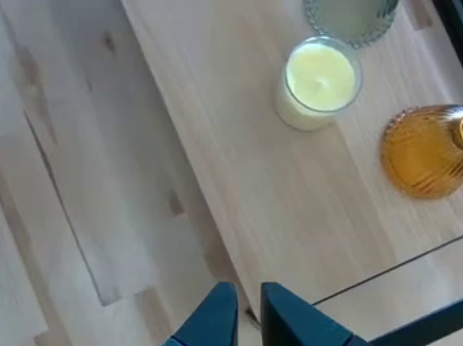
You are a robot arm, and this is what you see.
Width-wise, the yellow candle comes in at 1.8 in.
